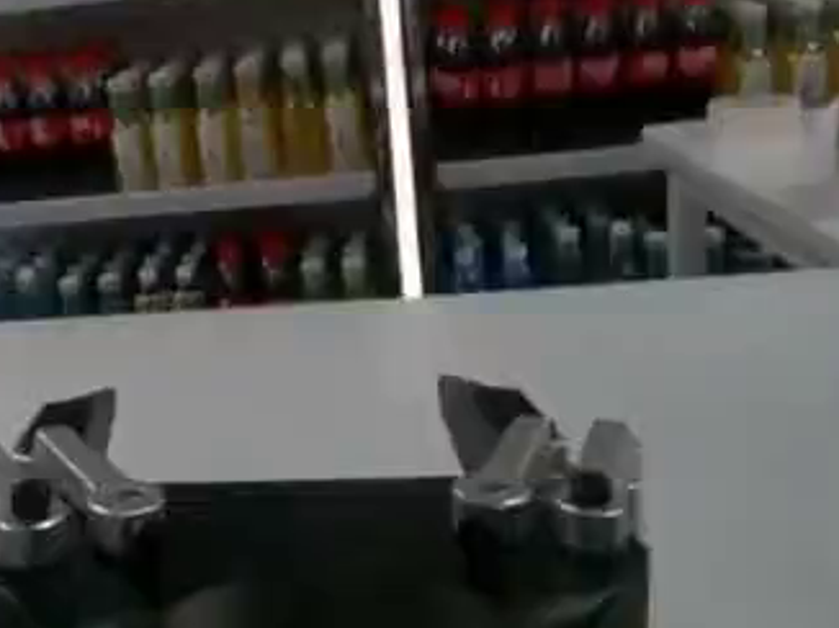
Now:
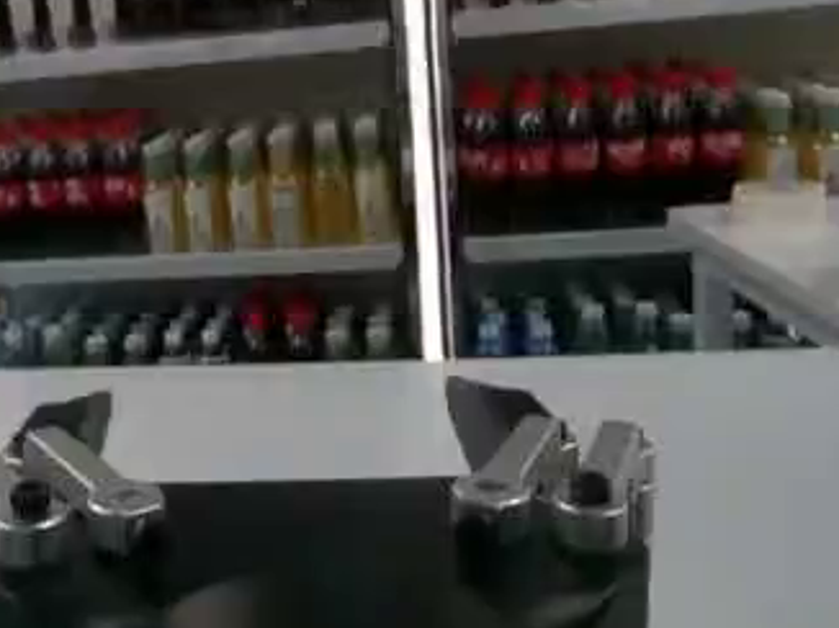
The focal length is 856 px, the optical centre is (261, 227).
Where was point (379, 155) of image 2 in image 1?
[349, 82]
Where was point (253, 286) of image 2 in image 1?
[226, 221]
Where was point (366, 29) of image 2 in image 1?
out of view
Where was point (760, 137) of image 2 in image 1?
[735, 50]
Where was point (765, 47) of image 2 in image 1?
out of view
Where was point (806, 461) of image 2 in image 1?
[775, 393]
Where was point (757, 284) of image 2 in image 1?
[732, 205]
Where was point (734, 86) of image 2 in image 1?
out of view
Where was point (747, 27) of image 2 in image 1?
out of view
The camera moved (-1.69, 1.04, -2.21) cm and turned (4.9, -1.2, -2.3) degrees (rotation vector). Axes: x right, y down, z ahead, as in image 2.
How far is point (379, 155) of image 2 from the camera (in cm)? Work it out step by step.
Match in image 1: (349, 82)
Lens distortion: small
Corrected for the turn = (349, 82) rotated by (-4.9, 1.2, 2.3) degrees = (370, 160)
Shift in x = 370 - 379 = -9 px, too small to triangulate
Depth ~ 139.1 cm
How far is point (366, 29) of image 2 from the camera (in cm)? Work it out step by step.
Match in image 1: out of view, so can't triangulate
Depth ~ 136.6 cm
